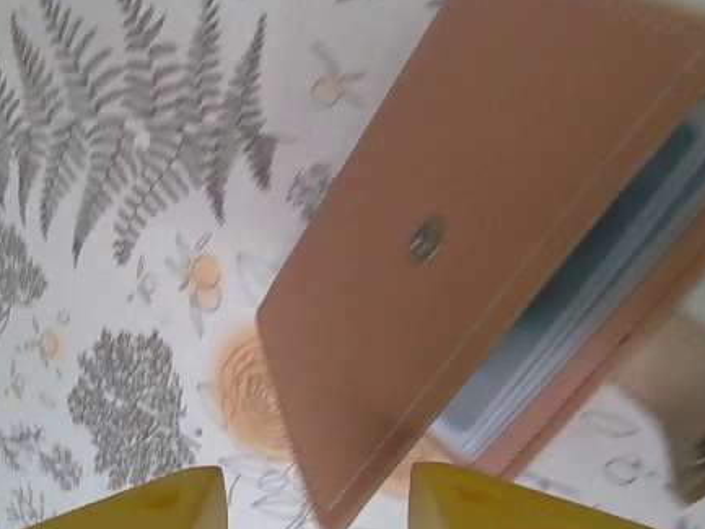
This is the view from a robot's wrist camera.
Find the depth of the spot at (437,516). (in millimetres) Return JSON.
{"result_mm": 75}
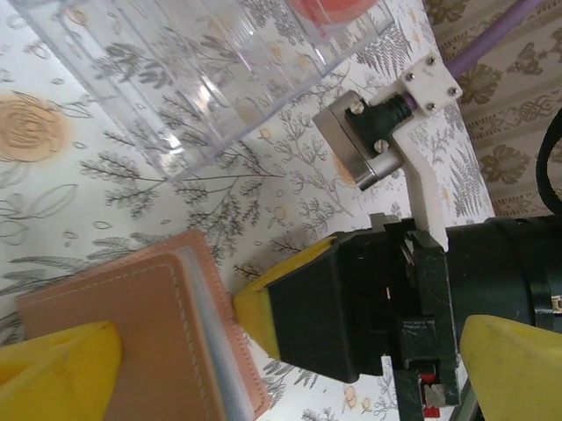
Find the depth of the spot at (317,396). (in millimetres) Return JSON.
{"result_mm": 212}
